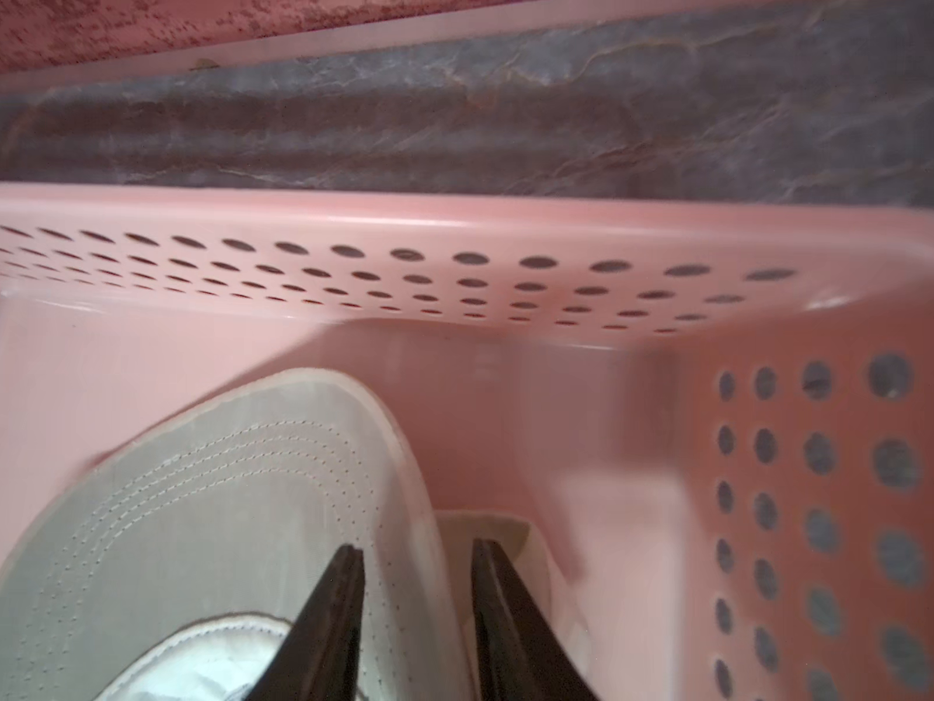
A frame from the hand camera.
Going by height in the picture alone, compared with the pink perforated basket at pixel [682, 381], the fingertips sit lower.
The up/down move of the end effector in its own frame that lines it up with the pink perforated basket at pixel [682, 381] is 1.7 cm up.
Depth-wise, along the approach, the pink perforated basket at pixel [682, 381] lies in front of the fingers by 5.3 cm.
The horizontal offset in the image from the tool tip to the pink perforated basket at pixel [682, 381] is 9.1 cm right.
